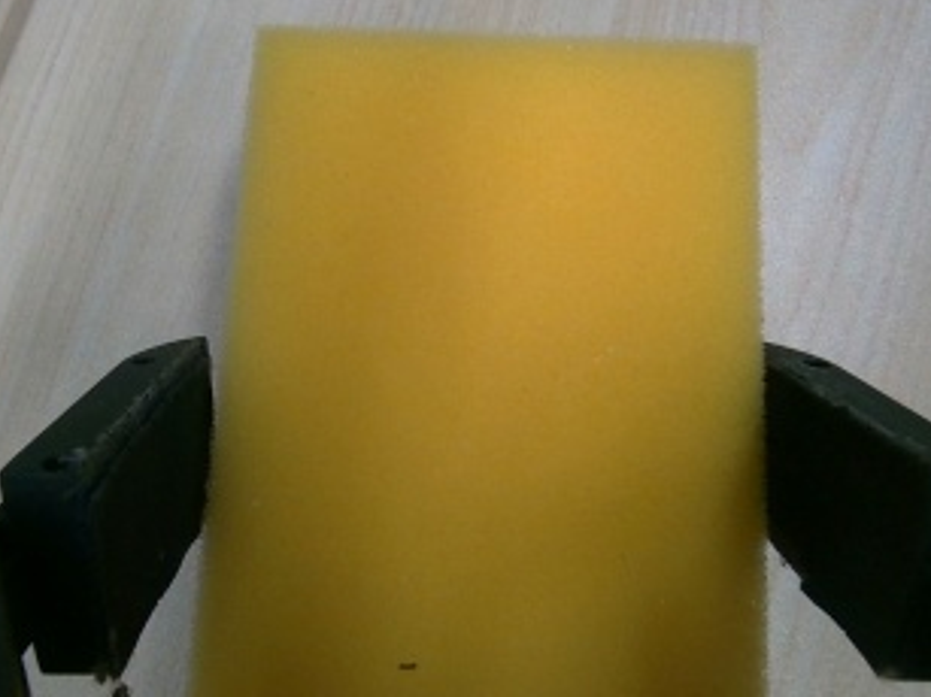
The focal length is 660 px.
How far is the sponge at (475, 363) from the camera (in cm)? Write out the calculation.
True size: about 6.1 cm
Edges: (228, 363), (759, 363)
Apparent size = 759 - 228 = 531 px
Distance from the camera = focal length * true size / apparent size = 660 * 6.1 / 531 = 7.6 cm
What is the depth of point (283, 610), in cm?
8.0
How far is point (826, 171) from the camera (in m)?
0.122
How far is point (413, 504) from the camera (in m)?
0.081
